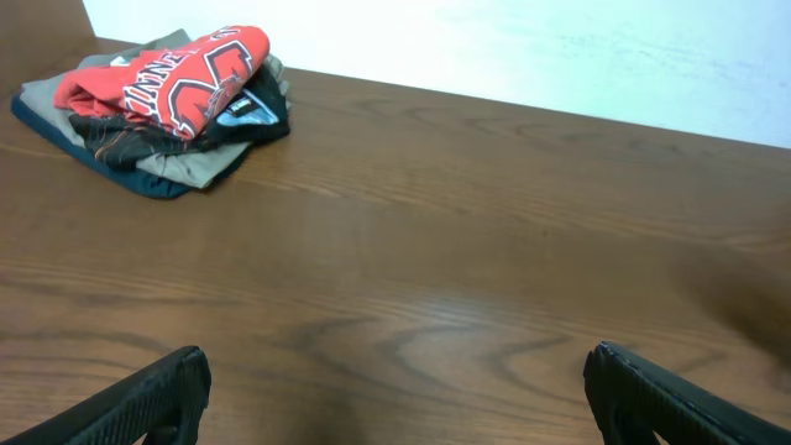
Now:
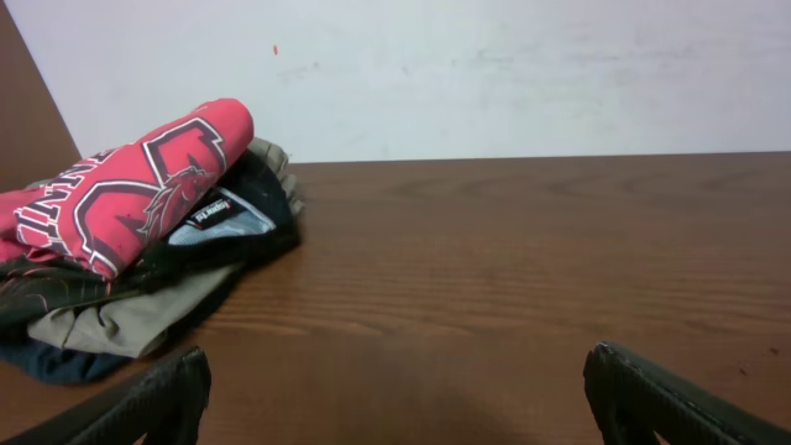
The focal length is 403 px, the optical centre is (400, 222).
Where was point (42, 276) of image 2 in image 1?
[144, 132]
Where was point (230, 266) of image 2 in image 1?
[248, 142]
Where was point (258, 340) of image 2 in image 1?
[268, 190]
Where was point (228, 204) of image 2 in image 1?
[249, 101]
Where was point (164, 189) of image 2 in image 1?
[218, 89]
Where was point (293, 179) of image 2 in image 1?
[286, 85]
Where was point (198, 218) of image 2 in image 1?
[233, 108]
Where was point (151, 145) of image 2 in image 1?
[208, 57]
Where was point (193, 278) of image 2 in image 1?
[226, 146]
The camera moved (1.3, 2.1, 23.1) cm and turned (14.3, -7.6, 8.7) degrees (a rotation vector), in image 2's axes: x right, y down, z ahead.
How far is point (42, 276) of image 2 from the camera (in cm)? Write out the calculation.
Match in image 1: (144, 132)
Lens distortion: small
Without the rotation = (144, 132) rotated by (-14.3, 7.6, -8.7) degrees = (214, 269)
Disparity in x = 214 - 42 = 172 px
Pixels from centre = 214 - 400 = -186 px
Depth = (focal length × move right - pixels from centre × move ahead) / disparity = (403 × 1.3 - (-186) × 23.1) / 172 = (523.9 - (-4296.6)) / 172 = 4820.5 / 172 = 28.0 cm
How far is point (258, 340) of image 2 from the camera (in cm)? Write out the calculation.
Match in image 1: (268, 190)
Lens distortion: small
Without the rotation = (268, 190) rotated by (-14.3, 7.6, -8.7) degrees = (328, 307)
Disparity in x = 328 - 258 = 70 px
Pixels from centre = 328 - 400 = -72 px
Depth = (focal length × move right - pixels from centre × move ahead) / disparity = (403 × 1.3 - (-72) × 23.1) / 70 = (523.9 - (-1663.2)) / 70 = 2187.1 / 70 = 31.2 cm
